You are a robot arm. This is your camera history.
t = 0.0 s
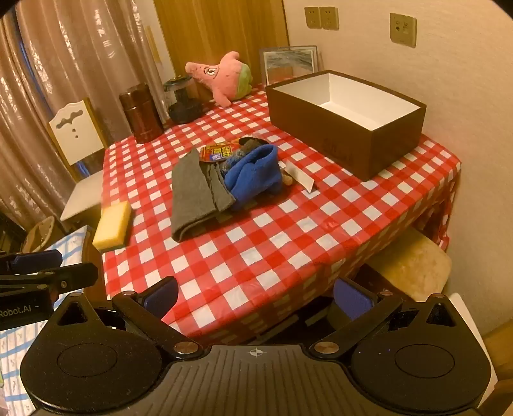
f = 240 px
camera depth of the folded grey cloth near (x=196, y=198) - 419 mm.
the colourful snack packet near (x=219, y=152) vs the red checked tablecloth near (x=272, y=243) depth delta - 134 mm.
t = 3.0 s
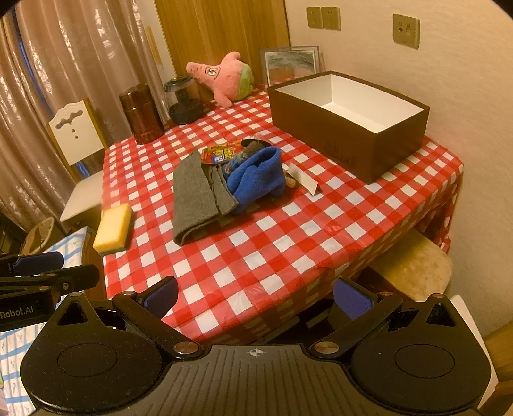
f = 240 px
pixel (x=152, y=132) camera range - 706 mm.
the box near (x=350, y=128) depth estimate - 391 mm.
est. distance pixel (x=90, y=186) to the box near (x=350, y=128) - 1526 mm.
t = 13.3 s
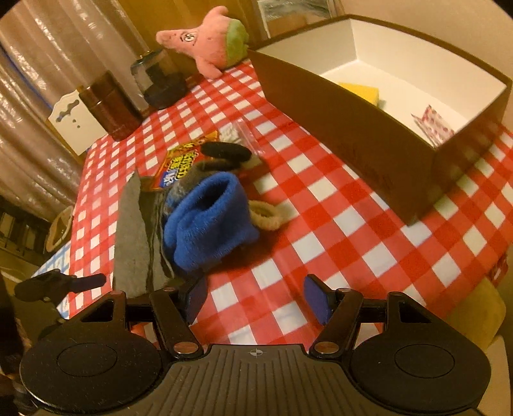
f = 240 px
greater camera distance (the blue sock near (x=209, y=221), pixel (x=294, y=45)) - Pixel (x=294, y=45).
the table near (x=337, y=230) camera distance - 249 mm.
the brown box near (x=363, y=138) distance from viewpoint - 210 mm.
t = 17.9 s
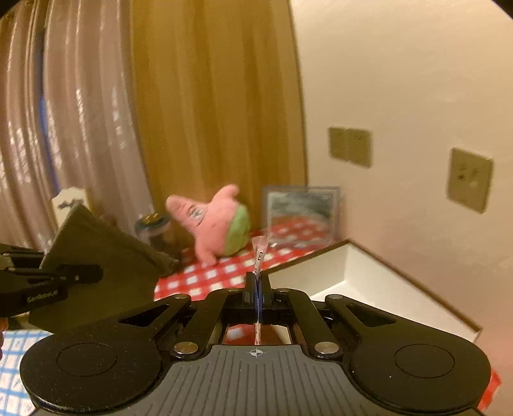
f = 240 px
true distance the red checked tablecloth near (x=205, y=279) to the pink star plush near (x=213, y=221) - 154 mm.
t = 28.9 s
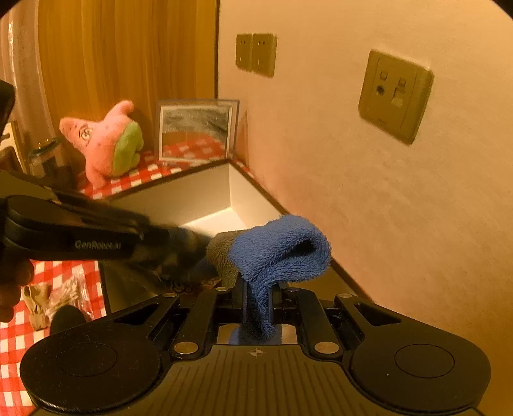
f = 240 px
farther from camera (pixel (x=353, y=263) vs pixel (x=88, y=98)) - Pixel (x=88, y=98).
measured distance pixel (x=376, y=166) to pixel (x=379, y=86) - 100 mm.
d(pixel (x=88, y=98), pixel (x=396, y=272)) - 771 mm.
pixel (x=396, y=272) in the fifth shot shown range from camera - 276 mm.
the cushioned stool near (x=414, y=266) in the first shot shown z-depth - 503 mm.
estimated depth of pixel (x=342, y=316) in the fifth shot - 79 mm.
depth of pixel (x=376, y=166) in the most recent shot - 265 mm.
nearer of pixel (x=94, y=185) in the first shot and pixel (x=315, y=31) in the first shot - Pixel (x=315, y=31) in the first shot.
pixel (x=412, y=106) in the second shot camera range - 441 mm.
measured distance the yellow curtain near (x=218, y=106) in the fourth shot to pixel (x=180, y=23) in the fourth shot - 302 mm.
